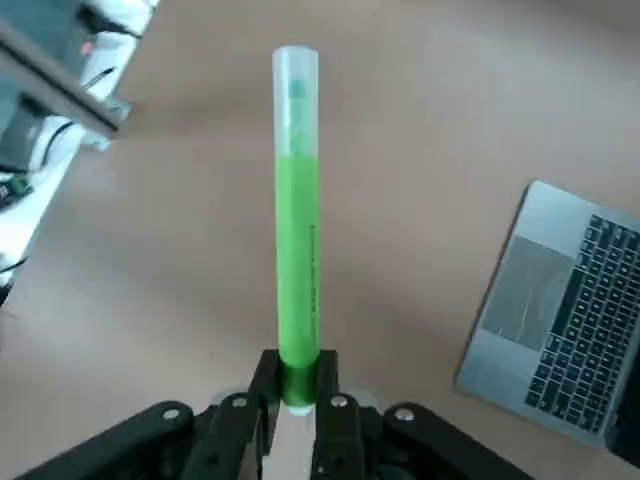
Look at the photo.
### Pick the farther one: the pen at (298, 241) or the spot at (462, 319).
the spot at (462, 319)

### Any idea how far the pen at (298, 241) is from the spot at (193, 131)? Round it.
48 cm

### Measure the spot at (513, 139) to the spot at (462, 319), straight line. Round it.
27 cm

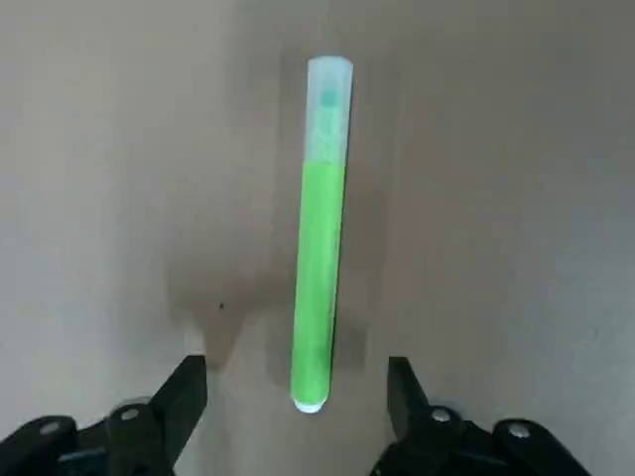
### Any idea how far the green pen at (318, 232) is from the spot at (598, 297)? Round it.
12 cm

### Measure the spot at (231, 254) to the brown desk at (515, 197), straight line. Round it.
11 cm

